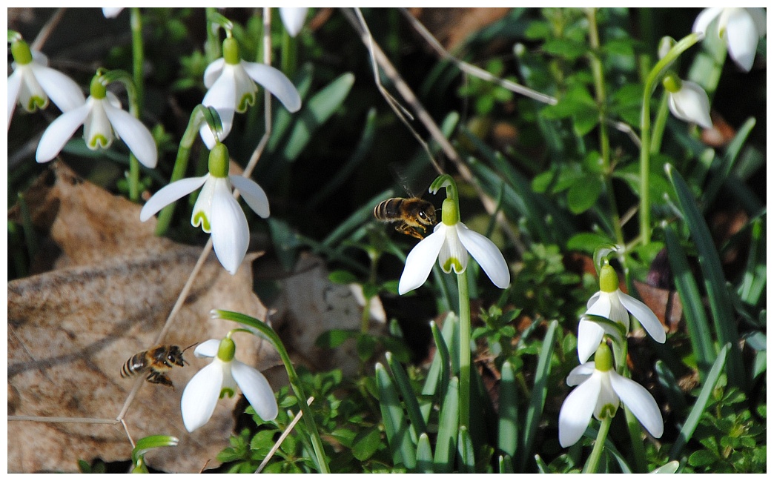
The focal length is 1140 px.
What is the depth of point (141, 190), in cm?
26.8
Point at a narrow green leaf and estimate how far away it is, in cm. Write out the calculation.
Location: (710, 276)
Endpoints: (669, 164), (743, 386)
Span in the image = √((743 − 669)² + (386 − 164)²) = 234 px
True span ≈ 4.8 cm
Distance = focal length × true span ÷ span in the image = 1140 × 4.8 ÷ 234 = 23.4 cm
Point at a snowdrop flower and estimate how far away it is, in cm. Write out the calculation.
Location: (216, 207)
Endpoints: (183, 178), (248, 236)
Span in the image = √((248 − 183)² + (236 − 178)²) = 87 px
True span ≈ 1.6 cm
Distance = focal length × true span ÷ span in the image = 1140 × 1.6 ÷ 87 = 21.0 cm
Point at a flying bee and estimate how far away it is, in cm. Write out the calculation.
Location: (155, 363)
Endpoints: (121, 372), (195, 345)
Span in the image = √((195 − 121)² + (372 − 345)²) = 79 px
True span ≈ 1.6 cm
Distance = focal length × true span ÷ span in the image = 1140 × 1.6 ÷ 79 = 23.1 cm
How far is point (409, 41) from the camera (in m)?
0.335
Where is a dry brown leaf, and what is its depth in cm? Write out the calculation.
Location: (110, 331)
Endpoints: (107, 461), (115, 196)
Span in the image = √((115 − 107)² + (461 − 196)²) = 265 px
True span ≈ 5.8 cm
Distance = focal length × true span ÷ span in the image = 1140 × 5.8 ÷ 265 = 25.0 cm
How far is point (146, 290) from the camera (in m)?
0.255
